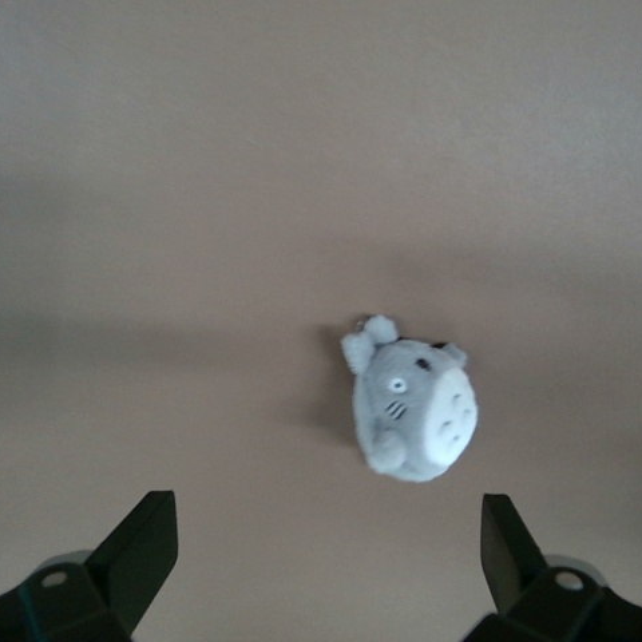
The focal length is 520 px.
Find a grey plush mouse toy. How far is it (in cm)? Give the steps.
Location: (415, 400)
Endpoints: (403, 338), (426, 481)
Size in the image = √((426 − 403)² + (481 − 338)²) = 145 px
Actual size ≈ 9.4 cm
Distance = focal length × actual size / size in the image = 520 × 9.4 / 145 = 33.7 cm
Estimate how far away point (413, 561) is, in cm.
43.5
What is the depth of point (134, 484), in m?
0.38
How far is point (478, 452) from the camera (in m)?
0.41
